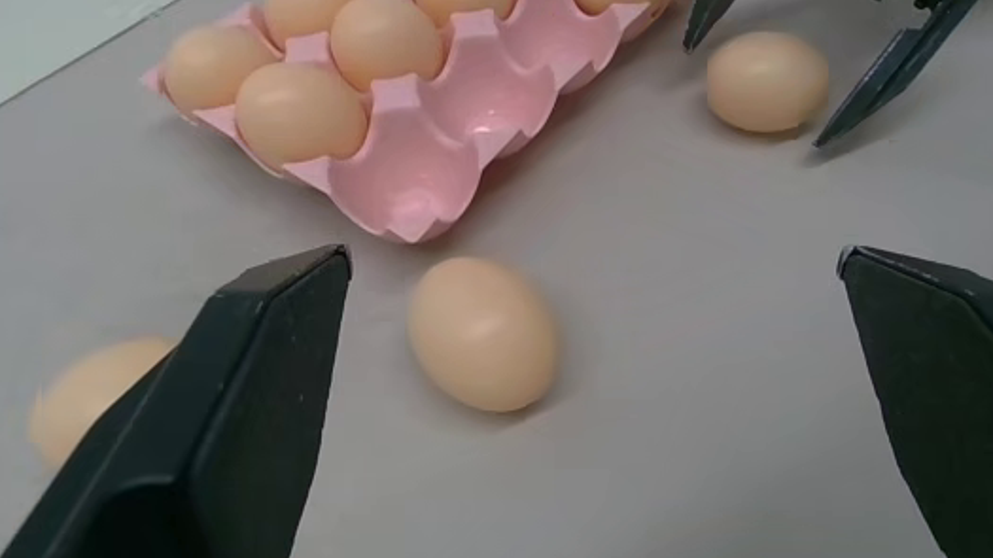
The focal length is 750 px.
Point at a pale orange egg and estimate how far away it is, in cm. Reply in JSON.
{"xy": [384, 40], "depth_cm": 26.4}
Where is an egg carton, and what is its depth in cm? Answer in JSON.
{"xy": [439, 131], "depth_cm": 25.9}
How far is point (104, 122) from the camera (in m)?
0.299
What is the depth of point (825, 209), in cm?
26.0
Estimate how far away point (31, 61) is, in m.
0.323
